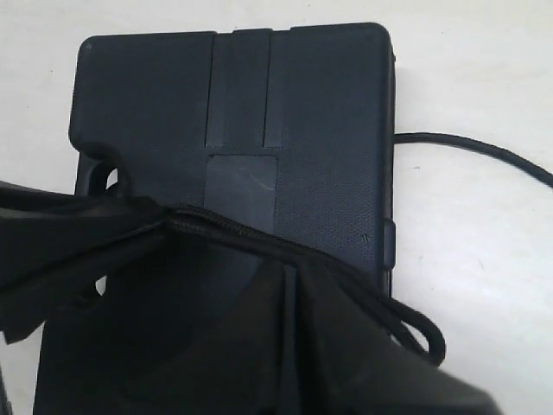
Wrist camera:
Of the pair the surface at <53, 188> and the surface at <416, 88>, the one farther out is the surface at <53, 188>.
The surface at <261, 40> is at a depth of 0.272 m.
The actual distance between the surface at <176, 292> and the surface at <169, 379> is close to 0.201 m.
Along the camera's viewing axis, the surface at <176, 292> is 0.253 m out.
